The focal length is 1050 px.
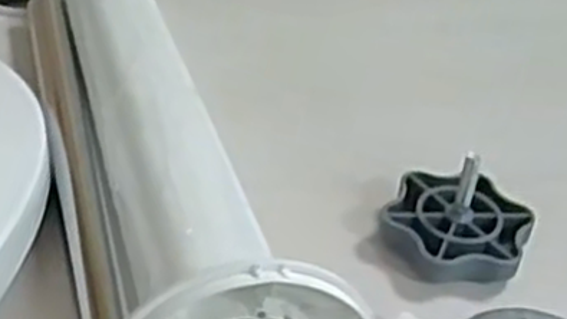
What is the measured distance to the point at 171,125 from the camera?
0.491m

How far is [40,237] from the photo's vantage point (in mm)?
506

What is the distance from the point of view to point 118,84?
527 millimetres

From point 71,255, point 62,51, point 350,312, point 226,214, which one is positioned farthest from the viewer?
point 62,51

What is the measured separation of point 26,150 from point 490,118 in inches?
10.95

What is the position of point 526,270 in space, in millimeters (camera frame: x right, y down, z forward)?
(124, 57, 536)

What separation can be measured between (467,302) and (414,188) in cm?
7.0

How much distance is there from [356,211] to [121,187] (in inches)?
5.53

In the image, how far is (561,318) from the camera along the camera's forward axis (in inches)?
20.39

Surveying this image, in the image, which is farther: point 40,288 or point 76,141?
point 76,141

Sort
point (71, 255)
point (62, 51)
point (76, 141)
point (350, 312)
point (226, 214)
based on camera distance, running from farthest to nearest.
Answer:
1. point (62, 51)
2. point (76, 141)
3. point (71, 255)
4. point (226, 214)
5. point (350, 312)

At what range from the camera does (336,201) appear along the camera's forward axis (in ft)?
1.873

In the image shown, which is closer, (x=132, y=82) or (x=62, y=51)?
(x=132, y=82)

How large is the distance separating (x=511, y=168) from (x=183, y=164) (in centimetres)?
22.2

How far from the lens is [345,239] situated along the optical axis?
547 millimetres

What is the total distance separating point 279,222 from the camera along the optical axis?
555 mm

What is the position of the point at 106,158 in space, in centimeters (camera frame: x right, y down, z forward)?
(-8.5, 0.0, 50.7)

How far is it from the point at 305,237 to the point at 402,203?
0.054 meters

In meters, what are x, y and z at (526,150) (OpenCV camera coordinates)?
(0.143, -0.005, 0.619)

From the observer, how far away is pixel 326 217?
560mm

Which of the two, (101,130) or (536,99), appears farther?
(536,99)

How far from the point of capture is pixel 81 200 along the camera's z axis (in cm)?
51.7

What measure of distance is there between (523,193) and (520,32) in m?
0.192
